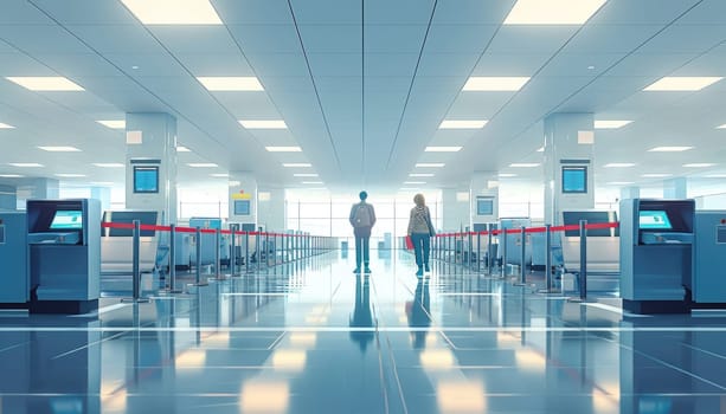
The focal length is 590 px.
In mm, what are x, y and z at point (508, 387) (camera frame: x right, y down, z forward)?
(771, 956, 3104)

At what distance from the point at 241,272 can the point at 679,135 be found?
41.4 ft

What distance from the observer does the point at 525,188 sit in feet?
112

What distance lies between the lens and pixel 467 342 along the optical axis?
445 centimetres

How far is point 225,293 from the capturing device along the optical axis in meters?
8.45

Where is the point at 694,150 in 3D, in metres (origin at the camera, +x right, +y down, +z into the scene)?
(11.10, -1.88, 19.61)

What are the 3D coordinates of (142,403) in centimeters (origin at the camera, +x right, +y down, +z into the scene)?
(-105, 94, 279)

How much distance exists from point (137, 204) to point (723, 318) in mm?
11385

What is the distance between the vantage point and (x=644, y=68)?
9.64 m

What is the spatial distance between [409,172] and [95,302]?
1937cm

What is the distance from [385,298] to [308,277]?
4.61 m

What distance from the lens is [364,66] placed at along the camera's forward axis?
30.7 ft

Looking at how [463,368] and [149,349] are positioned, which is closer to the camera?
[463,368]

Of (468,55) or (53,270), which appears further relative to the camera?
(468,55)

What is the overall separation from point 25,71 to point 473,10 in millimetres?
7428

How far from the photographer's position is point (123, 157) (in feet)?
68.8

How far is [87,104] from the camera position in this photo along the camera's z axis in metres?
12.3

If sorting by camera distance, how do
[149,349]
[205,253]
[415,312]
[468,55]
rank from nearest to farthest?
1. [149,349]
2. [415,312]
3. [468,55]
4. [205,253]

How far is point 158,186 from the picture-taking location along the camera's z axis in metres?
12.9

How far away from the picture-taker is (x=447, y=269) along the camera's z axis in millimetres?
15922

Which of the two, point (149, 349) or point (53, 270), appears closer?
point (149, 349)

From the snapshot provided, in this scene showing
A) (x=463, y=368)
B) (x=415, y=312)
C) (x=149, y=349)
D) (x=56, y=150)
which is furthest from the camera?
(x=56, y=150)

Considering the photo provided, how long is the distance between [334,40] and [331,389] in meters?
5.95
